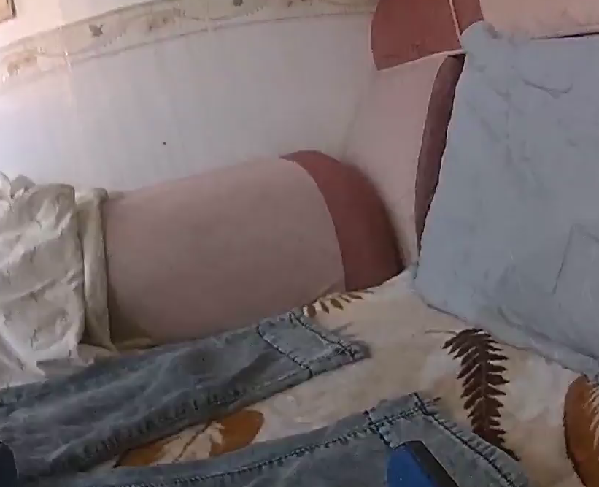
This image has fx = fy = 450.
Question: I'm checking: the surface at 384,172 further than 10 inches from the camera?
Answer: yes

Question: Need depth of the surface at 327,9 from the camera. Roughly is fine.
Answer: about 35 inches

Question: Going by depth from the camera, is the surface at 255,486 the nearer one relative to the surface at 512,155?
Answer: yes

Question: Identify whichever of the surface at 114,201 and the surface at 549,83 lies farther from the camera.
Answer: the surface at 114,201

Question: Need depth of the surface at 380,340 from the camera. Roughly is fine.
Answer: about 20 inches

